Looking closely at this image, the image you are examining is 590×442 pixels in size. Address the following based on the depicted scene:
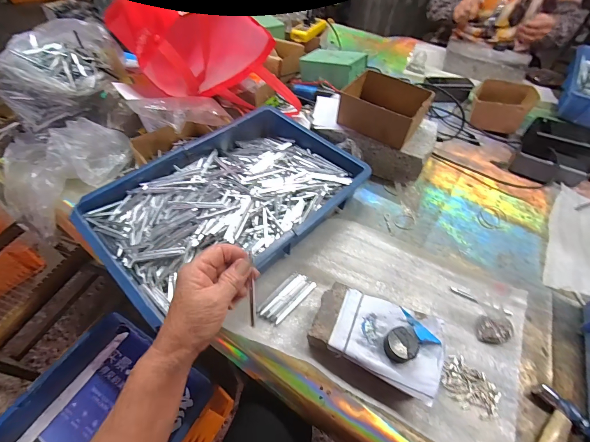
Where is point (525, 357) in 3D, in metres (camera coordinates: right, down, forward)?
(0.324, 0.192, 0.414)

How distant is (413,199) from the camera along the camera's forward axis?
0.58 meters

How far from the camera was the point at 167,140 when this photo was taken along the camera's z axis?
0.62 metres

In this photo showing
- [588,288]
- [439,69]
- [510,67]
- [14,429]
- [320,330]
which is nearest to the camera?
[320,330]

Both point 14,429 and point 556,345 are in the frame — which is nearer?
point 556,345

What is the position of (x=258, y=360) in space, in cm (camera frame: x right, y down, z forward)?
(-5.1, 19.7, 41.5)

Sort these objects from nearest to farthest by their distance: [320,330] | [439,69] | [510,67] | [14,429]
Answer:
[320,330], [14,429], [510,67], [439,69]

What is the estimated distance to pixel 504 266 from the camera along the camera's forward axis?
50.9cm

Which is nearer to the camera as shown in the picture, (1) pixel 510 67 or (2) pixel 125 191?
(2) pixel 125 191

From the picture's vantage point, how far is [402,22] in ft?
4.97

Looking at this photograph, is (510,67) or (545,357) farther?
(510,67)

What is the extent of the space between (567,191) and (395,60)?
0.63 m

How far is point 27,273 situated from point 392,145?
1181 millimetres

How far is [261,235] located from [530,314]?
434 mm

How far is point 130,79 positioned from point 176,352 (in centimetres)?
65.7

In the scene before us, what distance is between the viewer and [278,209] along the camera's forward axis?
508mm

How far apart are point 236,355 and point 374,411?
0.20m

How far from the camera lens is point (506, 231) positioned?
0.55m

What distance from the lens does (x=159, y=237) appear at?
461 millimetres

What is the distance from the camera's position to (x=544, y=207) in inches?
23.20

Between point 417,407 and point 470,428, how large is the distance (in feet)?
0.21

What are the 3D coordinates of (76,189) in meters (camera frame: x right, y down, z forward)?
(-0.427, -0.061, 0.575)

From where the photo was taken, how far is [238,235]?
18.40 inches
